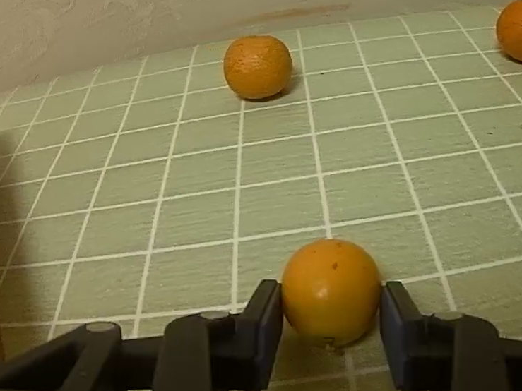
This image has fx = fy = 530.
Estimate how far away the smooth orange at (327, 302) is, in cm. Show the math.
Actual span ≈ 3.1 cm
Endpoints: (322, 344), (337, 239)
Apparent span = √((337 − 322)² + (344 − 239)²) = 106 px
Depth = focal length × actual span ÷ apparent span = 530 × 3.1 ÷ 106 = 15.5 cm
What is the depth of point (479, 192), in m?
0.219
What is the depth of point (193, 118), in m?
0.295
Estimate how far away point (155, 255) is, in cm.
20.7
